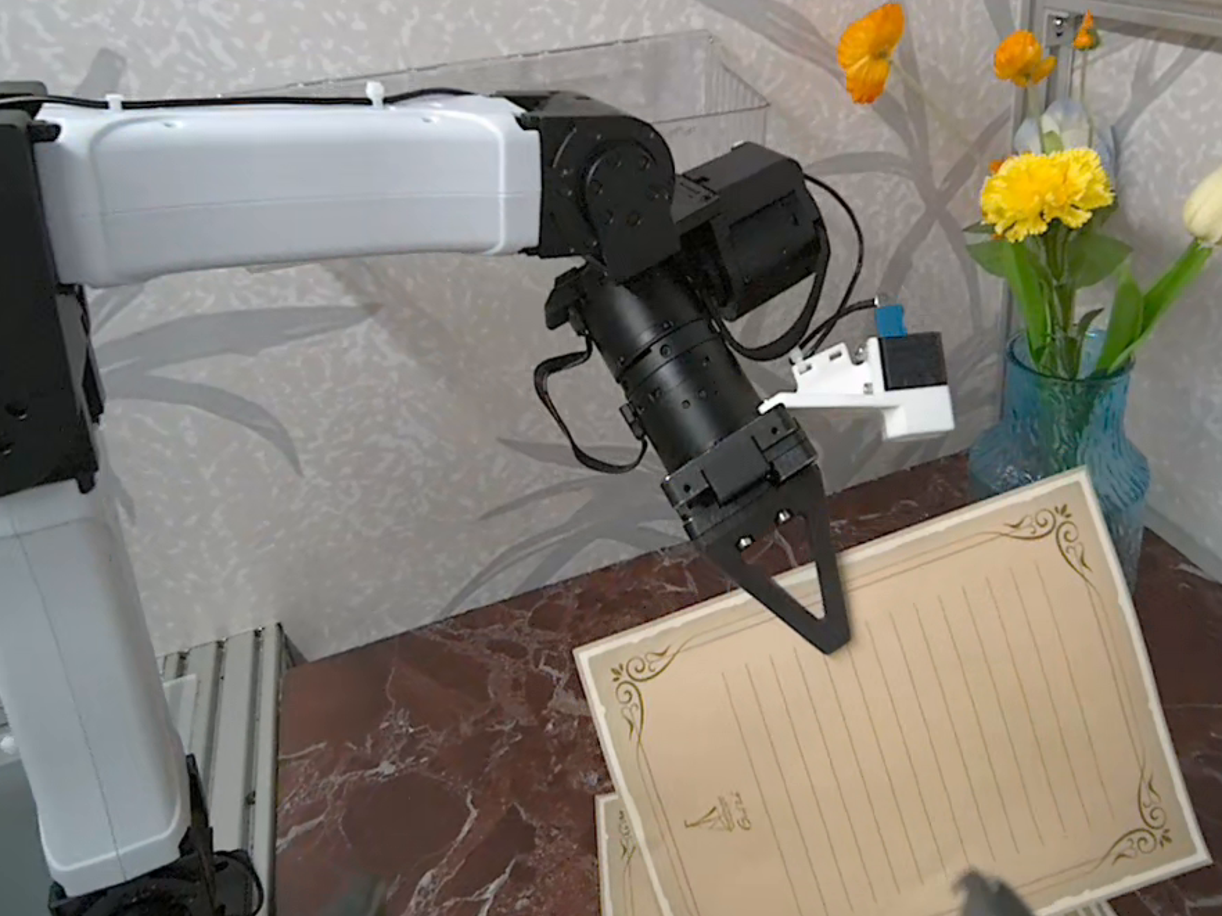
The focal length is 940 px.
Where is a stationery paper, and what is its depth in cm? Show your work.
Pixel: (822, 787)
Endpoints: (647, 836), (1147, 664)
Span in the image = √((1147 - 647)² + (836 - 664)²) = 529 px
Actual span ≈ 24.8 cm
Distance = focal length × actual span / span in the image = 940 × 24.8 / 529 = 44.1 cm
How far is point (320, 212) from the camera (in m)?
0.35
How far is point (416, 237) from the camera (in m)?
0.37
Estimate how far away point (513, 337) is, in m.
0.76
